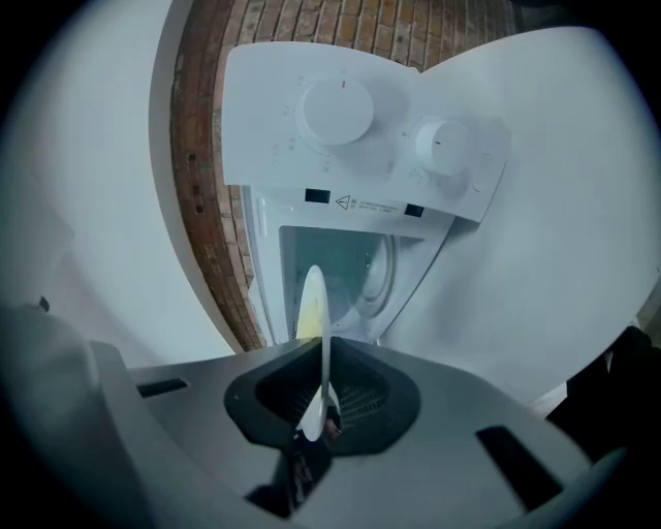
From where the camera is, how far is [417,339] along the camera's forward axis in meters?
0.234

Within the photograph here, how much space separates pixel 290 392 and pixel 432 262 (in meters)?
0.242

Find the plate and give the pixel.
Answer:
(316, 309)

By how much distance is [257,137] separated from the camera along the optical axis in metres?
0.076

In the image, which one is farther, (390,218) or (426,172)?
(390,218)

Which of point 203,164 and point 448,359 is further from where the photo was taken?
point 203,164

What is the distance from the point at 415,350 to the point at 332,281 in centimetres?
32.4

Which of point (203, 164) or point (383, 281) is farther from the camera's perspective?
point (203, 164)

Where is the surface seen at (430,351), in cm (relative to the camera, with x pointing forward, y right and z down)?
(20.1, 15.8, 13.8)

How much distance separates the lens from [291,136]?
0.259 feet

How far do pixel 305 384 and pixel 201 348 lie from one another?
4.554 ft

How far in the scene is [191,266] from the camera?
538mm

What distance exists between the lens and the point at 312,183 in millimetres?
101

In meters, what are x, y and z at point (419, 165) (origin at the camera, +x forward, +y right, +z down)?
(0.095, 0.067, -0.073)

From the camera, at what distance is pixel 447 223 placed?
0.531ft

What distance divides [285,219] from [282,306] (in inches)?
5.74

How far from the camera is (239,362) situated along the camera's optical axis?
0.199 feet

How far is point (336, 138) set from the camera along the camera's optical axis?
0.237 ft
